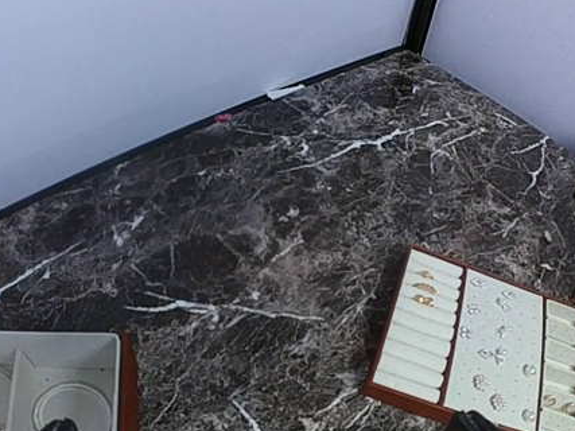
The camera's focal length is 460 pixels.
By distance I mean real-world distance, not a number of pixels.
Q1. Find the distance between point column 511, row 186 and point column 142, row 125. No need to be exact. Use a full sentence.
A1. Point column 511, row 186 and point column 142, row 125 are 47 cm apart.

Q2. Looking at this photo, what's the depth of point column 548, row 381? No need to be exact. Use a full sentence.
A2. Along the camera's viewing axis, point column 548, row 381 is 35 cm out.

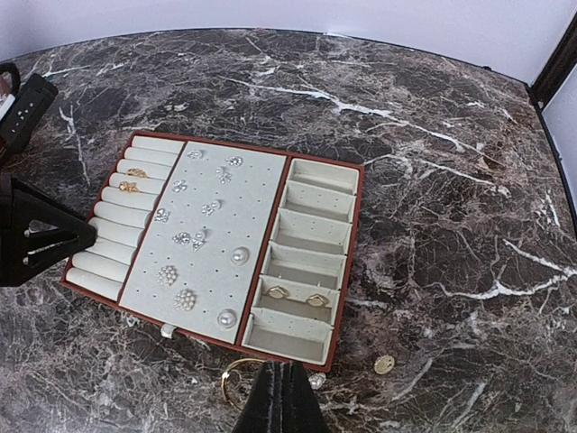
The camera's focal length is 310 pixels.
Q3. Find the distance between point column 297, row 288 and point column 262, row 327. No need to be exact. Use a full sentence.
A3. Point column 297, row 288 and point column 262, row 327 are 3 cm apart.

Q4. Looking at this photo, what's the depth of point column 527, row 72? No need to be exact. Use a full sentence.
A4. Along the camera's viewing axis, point column 527, row 72 is 35 cm out.

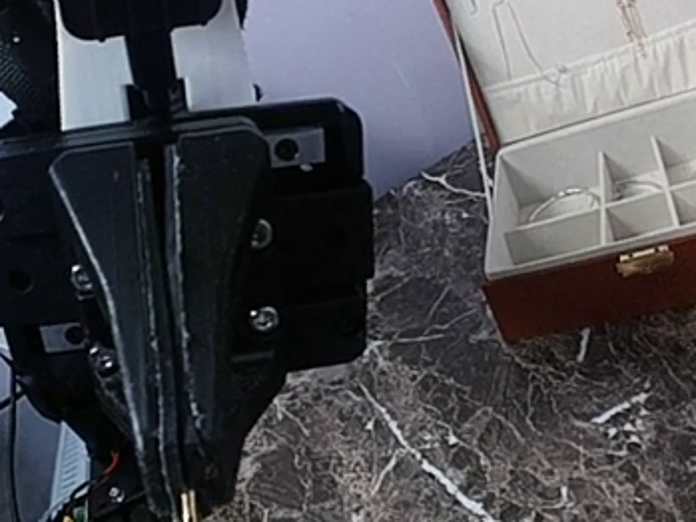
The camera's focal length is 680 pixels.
Q5. Find the distance between point column 653, row 261 and point column 473, row 309. No need to be exact. Use a full sentence.
A5. Point column 653, row 261 and point column 473, row 309 are 16 cm apart.

Q6. Looking at this photo, what's the depth of point column 56, row 469? No need to be exact. Use a full sentence.
A6. Along the camera's viewing axis, point column 56, row 469 is 62 cm out.

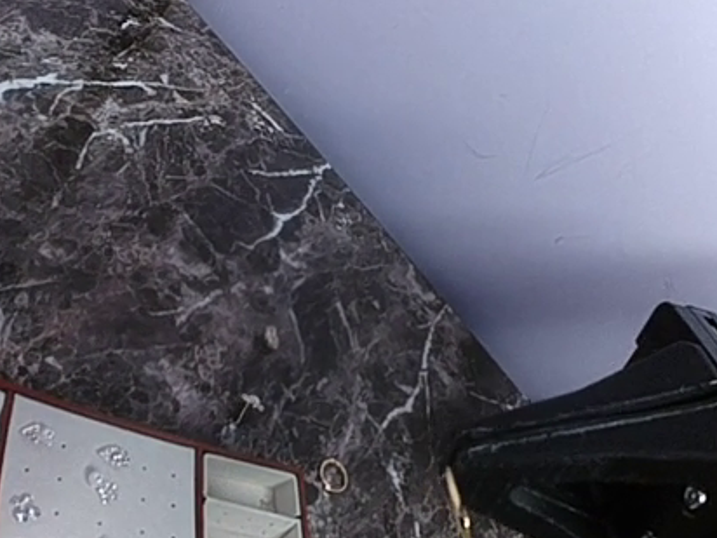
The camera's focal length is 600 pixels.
Q7. Find the distance between point column 387, row 335 and point column 119, row 211. No need to be exact. Use a full sentence.
A7. Point column 387, row 335 and point column 119, row 211 are 23 cm apart.

Q8. Looking at this photo, what's the depth of point column 51, row 312? No need to be exact. Use a full sentence.
A8. Along the camera's viewing axis, point column 51, row 312 is 27 cm out.

